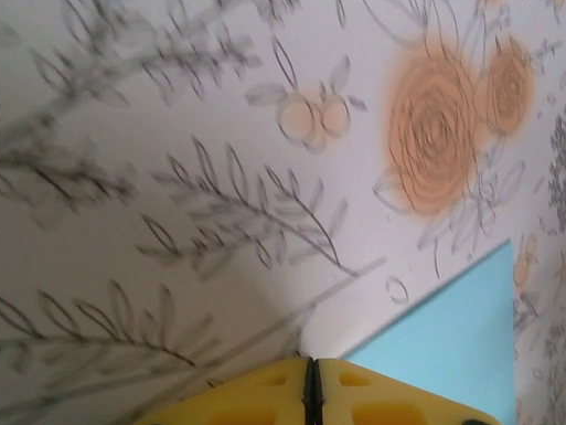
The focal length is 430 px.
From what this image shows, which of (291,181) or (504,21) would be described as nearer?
(291,181)

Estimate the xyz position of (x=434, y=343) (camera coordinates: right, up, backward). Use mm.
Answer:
(46, -40, -126)

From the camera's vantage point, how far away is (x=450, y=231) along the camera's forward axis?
0.125 meters

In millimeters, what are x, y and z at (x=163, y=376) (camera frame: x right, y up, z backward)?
(-21, -29, -75)

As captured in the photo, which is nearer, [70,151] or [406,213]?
[70,151]

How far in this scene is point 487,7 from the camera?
123 mm

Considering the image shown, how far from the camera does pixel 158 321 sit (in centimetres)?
7.4

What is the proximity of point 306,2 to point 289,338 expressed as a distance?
69 millimetres

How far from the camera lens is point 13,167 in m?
0.059

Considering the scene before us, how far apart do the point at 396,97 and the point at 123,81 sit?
2.54 inches

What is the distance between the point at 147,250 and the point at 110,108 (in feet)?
0.074

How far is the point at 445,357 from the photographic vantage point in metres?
0.131

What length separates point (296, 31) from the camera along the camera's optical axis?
0.275 ft

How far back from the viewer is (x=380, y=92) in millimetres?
100

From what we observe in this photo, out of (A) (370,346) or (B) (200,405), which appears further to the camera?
(A) (370,346)

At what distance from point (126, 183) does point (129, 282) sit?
1.6 centimetres

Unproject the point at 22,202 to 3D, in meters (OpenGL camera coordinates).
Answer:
(-0.036, 0.001, -0.060)

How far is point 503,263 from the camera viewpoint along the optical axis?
0.486 feet

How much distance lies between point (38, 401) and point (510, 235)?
0.146 meters

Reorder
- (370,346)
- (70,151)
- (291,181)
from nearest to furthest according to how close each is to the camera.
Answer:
(70,151)
(291,181)
(370,346)

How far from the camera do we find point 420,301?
0.393 ft

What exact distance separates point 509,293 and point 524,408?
0.203ft

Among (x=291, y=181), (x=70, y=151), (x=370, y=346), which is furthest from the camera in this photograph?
(x=370, y=346)
